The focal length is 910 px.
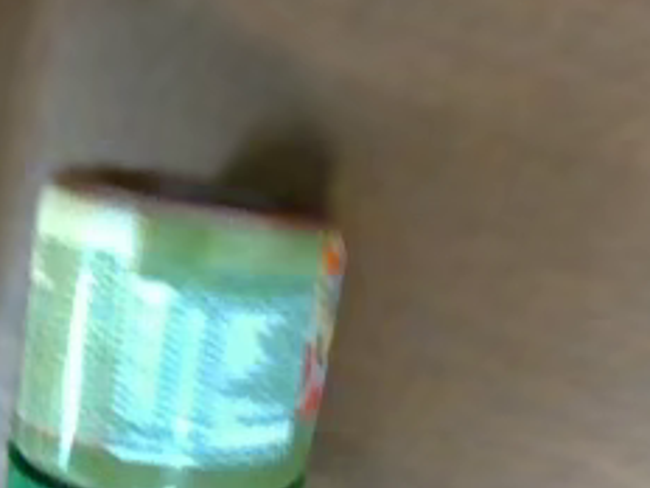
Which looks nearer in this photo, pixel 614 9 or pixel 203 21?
pixel 614 9

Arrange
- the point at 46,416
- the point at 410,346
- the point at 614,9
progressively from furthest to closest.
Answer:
1. the point at 410,346
2. the point at 614,9
3. the point at 46,416

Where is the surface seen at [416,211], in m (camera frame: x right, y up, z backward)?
(0.023, 0.008, -0.225)

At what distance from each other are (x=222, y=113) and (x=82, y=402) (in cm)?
9.2

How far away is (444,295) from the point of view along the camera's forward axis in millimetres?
224

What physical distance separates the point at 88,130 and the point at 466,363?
0.390ft

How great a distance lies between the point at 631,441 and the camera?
0.698ft

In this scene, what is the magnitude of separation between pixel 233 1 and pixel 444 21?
55mm

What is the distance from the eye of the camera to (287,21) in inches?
9.12

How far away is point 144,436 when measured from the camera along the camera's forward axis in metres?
0.17

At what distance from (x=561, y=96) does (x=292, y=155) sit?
68 mm

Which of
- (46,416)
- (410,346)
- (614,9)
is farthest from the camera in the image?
(410,346)

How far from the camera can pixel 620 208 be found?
0.688ft

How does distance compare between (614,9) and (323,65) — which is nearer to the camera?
(614,9)

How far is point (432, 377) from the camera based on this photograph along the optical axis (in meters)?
0.23

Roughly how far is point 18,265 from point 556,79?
0.510ft

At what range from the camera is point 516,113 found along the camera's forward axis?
8.49 inches

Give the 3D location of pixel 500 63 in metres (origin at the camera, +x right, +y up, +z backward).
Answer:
(0.042, 0.043, -0.216)

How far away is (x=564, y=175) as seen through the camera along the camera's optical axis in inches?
8.39

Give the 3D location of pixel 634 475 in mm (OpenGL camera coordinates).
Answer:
(75, -56, -213)

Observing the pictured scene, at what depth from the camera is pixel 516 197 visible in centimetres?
21.7

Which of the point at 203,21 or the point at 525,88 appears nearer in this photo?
the point at 525,88

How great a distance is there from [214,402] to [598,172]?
10.4cm
